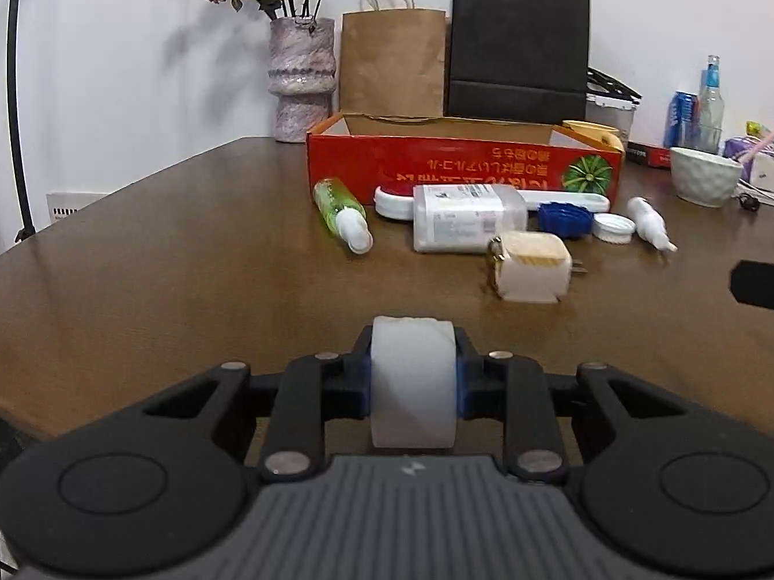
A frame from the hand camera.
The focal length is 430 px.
### Which direction would be a mistaken instruction for sliding from the green spray bottle at (341, 213) over to the white wall plug in this image, right or left?
Left

### To put the white roll on the opposite side of the white cap at (614, 228) in the camera's view, should it be moved left or right?
Right

### If you covered the half of the photo that does show the small white dropper bottle at (651, 225), which half would stay visible, right or left?
Left

### If a visual-servo error is the white wall plug's pixel position minus the green spray bottle at (341, 213)'s, does the x part of that error point left or right?
Right

